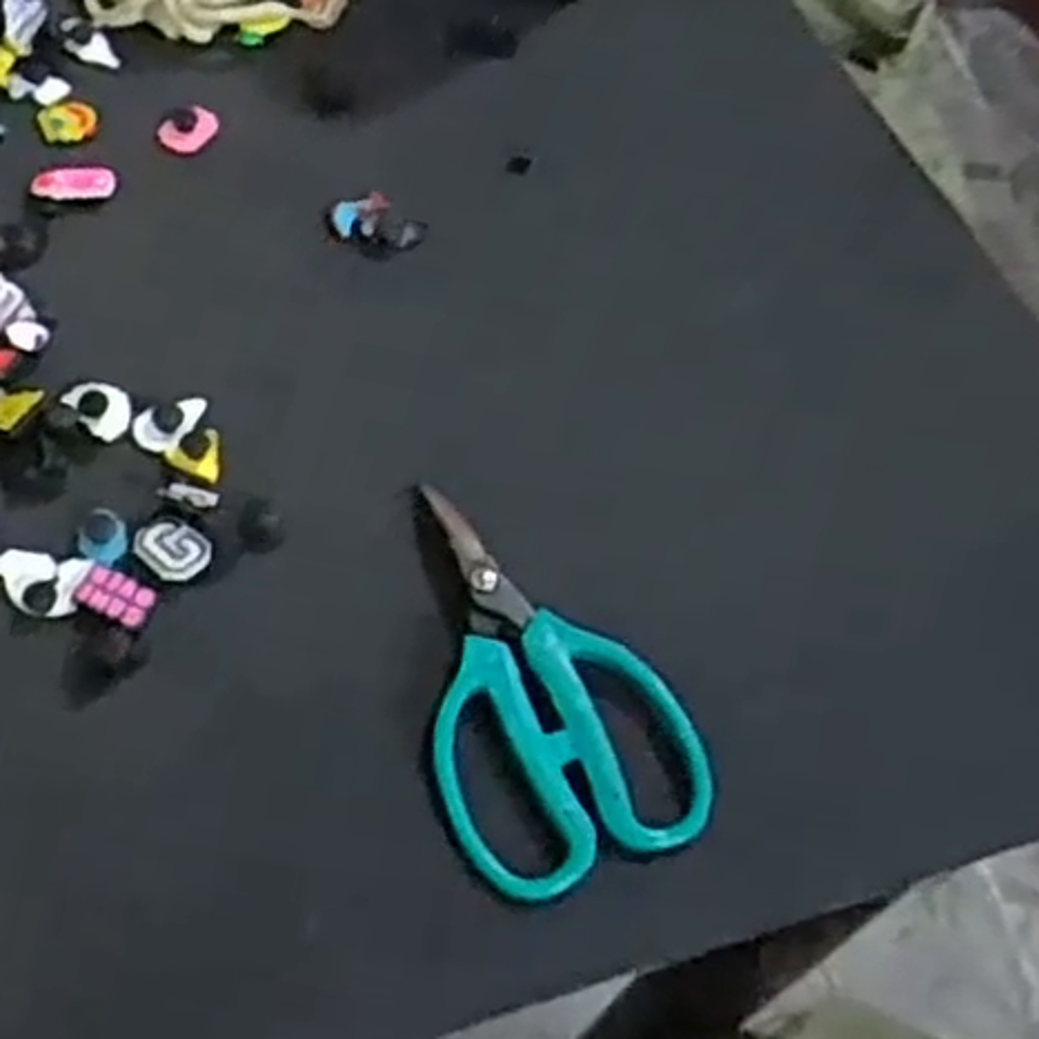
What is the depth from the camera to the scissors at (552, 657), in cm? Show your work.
Edge pixels: (418, 486), (582, 883)
Physical span across the view ≈ 14.2 cm
Span in the image = √((582 − 418)² + (883 − 486)²) = 430 px
Focal length ≈ 1460 px
Depth = focal length × physical span / span in the image = 1460 × 14.2 / 430 = 48.2 cm
